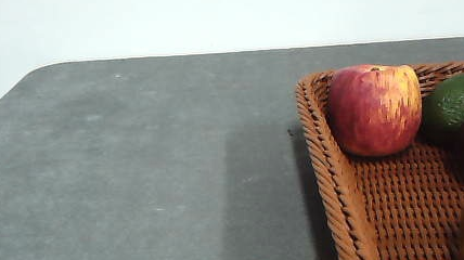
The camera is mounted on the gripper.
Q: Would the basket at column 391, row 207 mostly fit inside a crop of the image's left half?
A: no
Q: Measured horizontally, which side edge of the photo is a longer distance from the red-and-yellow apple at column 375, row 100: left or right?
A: left
